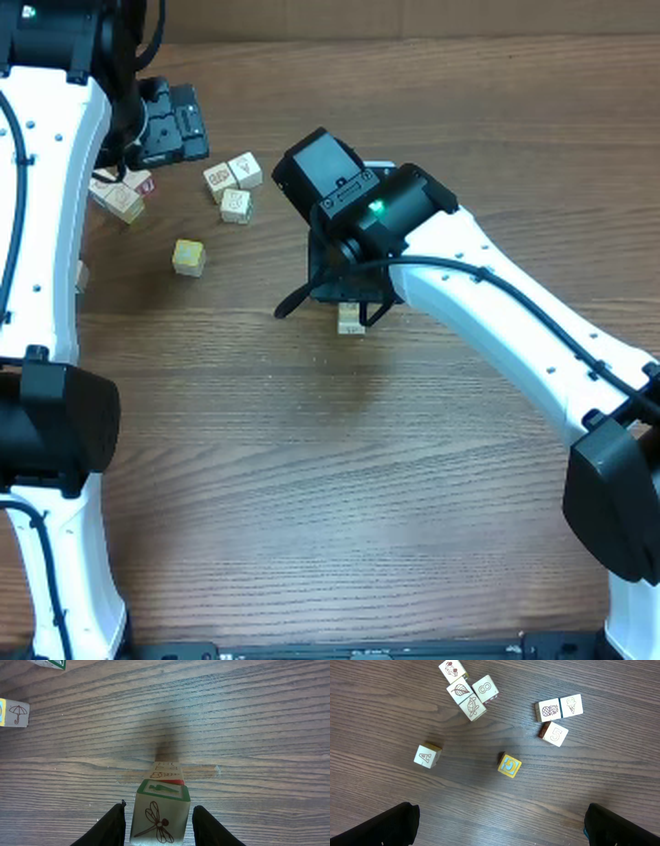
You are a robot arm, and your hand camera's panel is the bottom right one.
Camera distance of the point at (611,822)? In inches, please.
2.8 inches.
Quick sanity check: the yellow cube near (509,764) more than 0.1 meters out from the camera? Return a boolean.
True
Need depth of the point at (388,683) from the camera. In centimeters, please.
27.8 centimeters.
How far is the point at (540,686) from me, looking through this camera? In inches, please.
10.7 inches.
